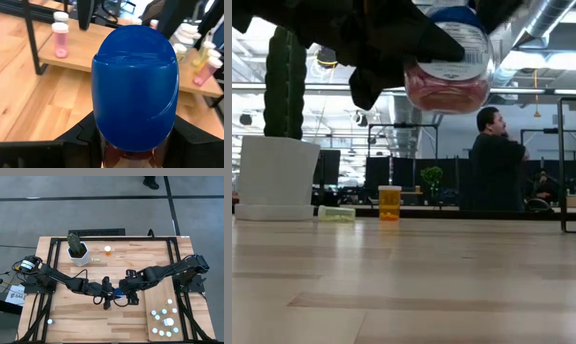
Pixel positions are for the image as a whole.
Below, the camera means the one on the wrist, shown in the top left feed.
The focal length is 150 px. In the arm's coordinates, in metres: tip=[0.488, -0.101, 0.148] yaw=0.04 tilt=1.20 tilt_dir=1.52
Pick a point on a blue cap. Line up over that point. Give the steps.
Blue cap: at (135, 79)
Where the gripper would land: (127, 111)
Error right in the picture ≈ -0.014 m, ignoring height (the point only appears right of the landing spot because of the viewpoint)
Error up in the picture ≈ -0.024 m, ignoring height (the point only appears above the landing spot because of the viewpoint)
Picture right, in the arm's axes = (cos(yaw), sin(yaw)) = (cos(0.04), sin(0.04)) = (0.999, 0.040)
Picture up, in the arm's axes = (-sin(yaw), cos(yaw)) = (-0.040, 0.999)
Move = error right · picture right + error up · picture up = -0.014 · (0.999, 0.040) + (-0.024) · (-0.040, 0.999) = (-0.013, -0.025) m
New position = tip + move = (0.488, -0.101) + (-0.013, -0.025) = (0.475, -0.126) m
Length of the move = √((-0.013)² + (-0.025)²) = 0.028 m
Lined up already (within 0.02 m)? 0.028 ≥ 0.02, so no
